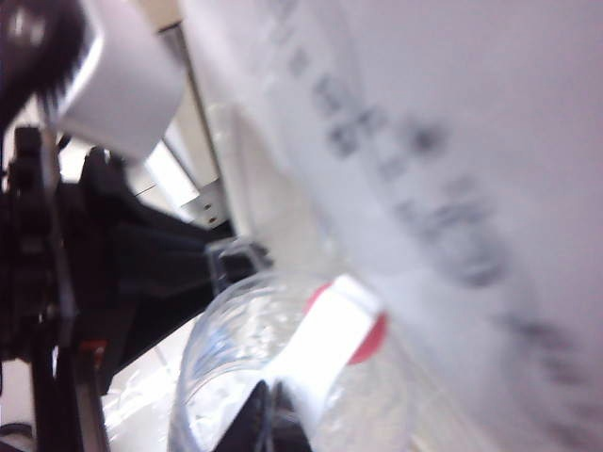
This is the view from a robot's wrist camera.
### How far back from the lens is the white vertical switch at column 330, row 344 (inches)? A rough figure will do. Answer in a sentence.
Measured from the camera, the white vertical switch at column 330, row 344 is 4in away.

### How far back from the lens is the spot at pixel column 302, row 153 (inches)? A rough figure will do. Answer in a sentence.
Measured from the camera, the spot at pixel column 302, row 153 is 4in away.

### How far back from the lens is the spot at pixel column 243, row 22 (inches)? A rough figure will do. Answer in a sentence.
Measured from the camera, the spot at pixel column 243, row 22 is 3in away.

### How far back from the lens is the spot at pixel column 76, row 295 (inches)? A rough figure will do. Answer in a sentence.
Measured from the camera, the spot at pixel column 76, row 295 is 5in away.

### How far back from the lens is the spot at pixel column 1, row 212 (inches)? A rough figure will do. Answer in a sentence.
Measured from the camera, the spot at pixel column 1, row 212 is 5in away.

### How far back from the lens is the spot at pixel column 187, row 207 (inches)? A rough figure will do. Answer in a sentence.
Measured from the camera, the spot at pixel column 187, row 207 is 16in away.

